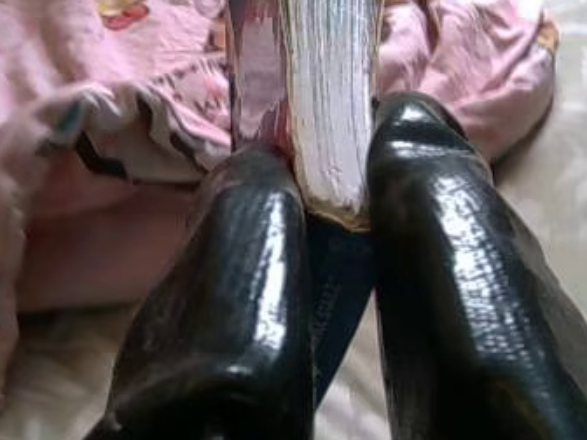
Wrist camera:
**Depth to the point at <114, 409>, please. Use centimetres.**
Close to 7.0 cm.

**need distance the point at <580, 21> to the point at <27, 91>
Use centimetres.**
That's roughly 45.7 cm.

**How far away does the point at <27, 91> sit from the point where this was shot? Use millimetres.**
Looks like 559 mm.

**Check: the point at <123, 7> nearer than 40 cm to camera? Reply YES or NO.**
NO.

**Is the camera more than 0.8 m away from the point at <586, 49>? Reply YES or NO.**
NO.

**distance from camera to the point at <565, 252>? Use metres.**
0.394 m.

